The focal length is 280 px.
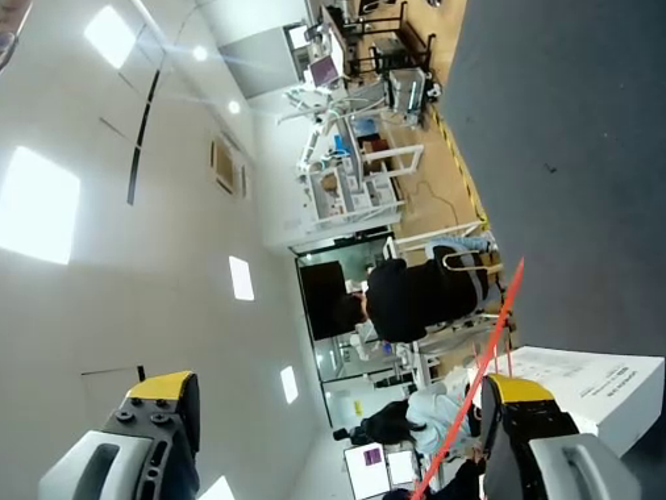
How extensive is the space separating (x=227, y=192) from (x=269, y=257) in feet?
5.489

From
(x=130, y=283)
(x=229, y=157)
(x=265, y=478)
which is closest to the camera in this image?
(x=130, y=283)

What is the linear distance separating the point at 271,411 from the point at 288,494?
1.407m

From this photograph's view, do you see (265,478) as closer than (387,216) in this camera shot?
Yes

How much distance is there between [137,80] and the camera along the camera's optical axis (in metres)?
1.847

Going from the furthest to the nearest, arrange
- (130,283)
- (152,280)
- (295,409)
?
1. (295,409)
2. (152,280)
3. (130,283)

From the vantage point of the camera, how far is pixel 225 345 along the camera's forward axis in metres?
2.865

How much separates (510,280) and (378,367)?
5.669 m

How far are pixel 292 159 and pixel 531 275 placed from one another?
5.130m

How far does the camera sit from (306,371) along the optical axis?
18.097 feet

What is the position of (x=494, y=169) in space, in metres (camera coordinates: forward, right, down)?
(0.361, 0.246, -0.126)

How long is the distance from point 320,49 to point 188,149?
10.551ft

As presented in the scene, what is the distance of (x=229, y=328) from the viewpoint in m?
3.057

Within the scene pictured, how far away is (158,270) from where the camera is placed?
2042 mm

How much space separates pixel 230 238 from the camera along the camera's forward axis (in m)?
3.683

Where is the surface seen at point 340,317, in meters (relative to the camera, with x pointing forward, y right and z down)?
(1.590, 0.041, 0.396)

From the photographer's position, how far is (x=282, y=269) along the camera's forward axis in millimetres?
5816

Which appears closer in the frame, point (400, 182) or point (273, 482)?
point (273, 482)

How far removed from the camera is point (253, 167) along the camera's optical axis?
509.9 centimetres

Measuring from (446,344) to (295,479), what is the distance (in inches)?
142.91

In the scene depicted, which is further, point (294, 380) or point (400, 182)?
point (294, 380)

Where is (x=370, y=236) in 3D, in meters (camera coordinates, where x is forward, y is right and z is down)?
(5.966, 0.809, -0.301)

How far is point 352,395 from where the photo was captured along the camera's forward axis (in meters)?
5.349
